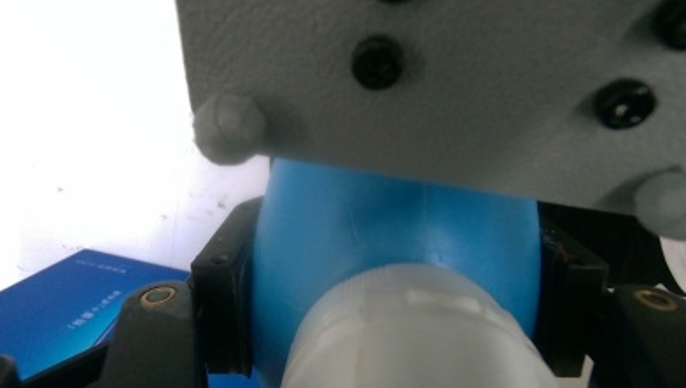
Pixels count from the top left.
Tell me the distance from the viewpoint to the whitish cap at 408,336.
(A) 5.0 centimeters (B) 7.4 centimeters
=> A
What depth would a depth sensor at the camera report for the surface at 230,280?
(A) 4.0 centimeters (B) 13.2 centimeters (C) 24.1 centimeters (D) 7.2 centimeters
=> D
Farther one, the surface at 634,324 or the surface at 639,278?
(A) the surface at 639,278 (B) the surface at 634,324
=> A
Determine whether the surface at 90,311 or the blue shoulder at 391,224 is closer to the camera.
(A) the surface at 90,311 (B) the blue shoulder at 391,224
=> B
Which is the more faraway one, the surface at 137,109 or the surface at 550,345?
(A) the surface at 137,109 (B) the surface at 550,345
=> A
Tell me the distance between the surface at 550,345 and the blue shoulder at 391,224.
(A) 4.3 centimeters (B) 8.4 centimeters
=> A
What's the 3D distance the surface at 90,311 to the whitish cap at 408,336?
(A) 31.8 centimeters (B) 16.2 centimeters (C) 62.2 centimeters
=> A
What's the range from the camera to the surface at 602,76?
(A) 4.1 centimeters (B) 2.3 centimeters
=> A
